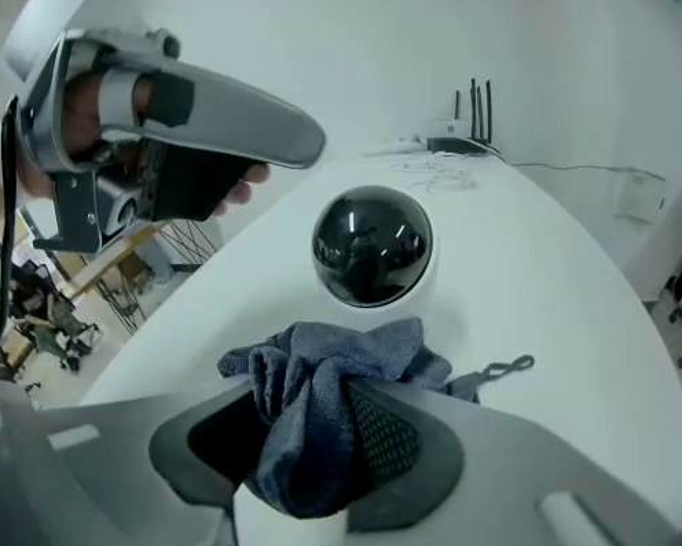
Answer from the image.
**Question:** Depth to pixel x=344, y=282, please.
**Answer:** About 11 centimetres

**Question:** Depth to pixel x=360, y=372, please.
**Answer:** About 10 centimetres

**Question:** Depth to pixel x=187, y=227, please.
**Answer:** About 137 centimetres

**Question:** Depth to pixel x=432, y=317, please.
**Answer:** About 16 centimetres

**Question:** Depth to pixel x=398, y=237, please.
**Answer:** About 10 centimetres

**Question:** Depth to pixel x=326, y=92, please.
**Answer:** About 71 centimetres

